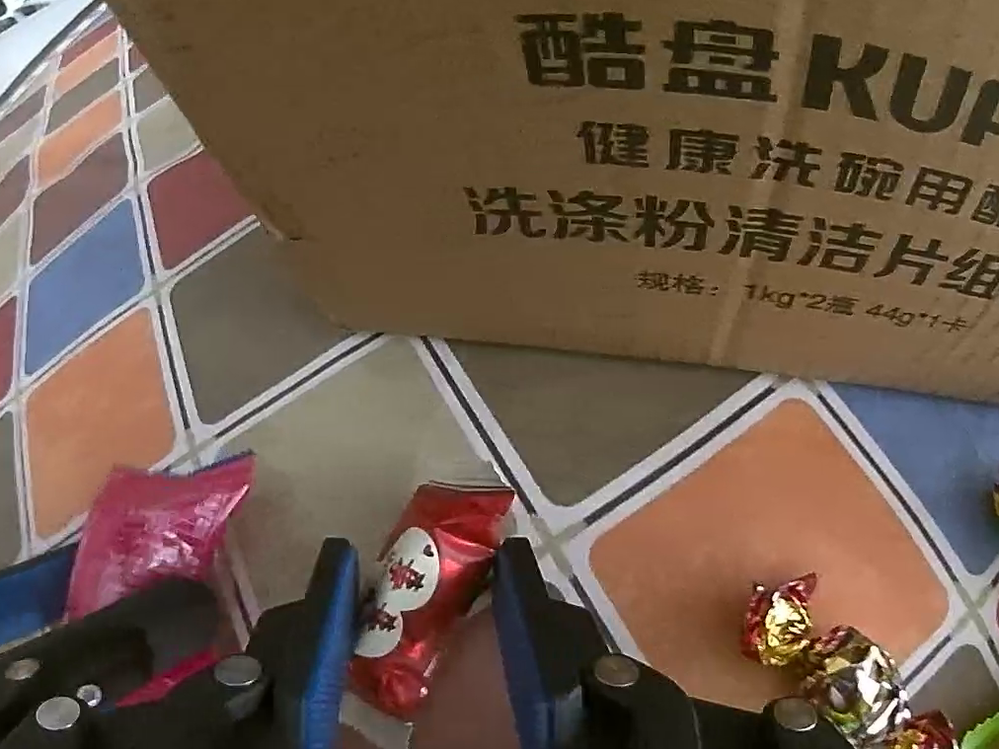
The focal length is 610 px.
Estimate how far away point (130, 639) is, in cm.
10.2
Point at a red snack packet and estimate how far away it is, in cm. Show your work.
Location: (434, 565)
Endpoints: (374, 586), (454, 623)
Span in pixels = sqrt((454 - 374)^2 + (623 - 586)^2) = 88 px
Physical span: about 1.7 cm
Depth = focal length * physical span / span in pixels = 610 * 1.7 / 88 = 11.8 cm
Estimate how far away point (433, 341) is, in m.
0.162
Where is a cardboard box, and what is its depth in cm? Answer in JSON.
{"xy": [780, 44], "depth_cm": 5.6}
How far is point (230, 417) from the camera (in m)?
0.170
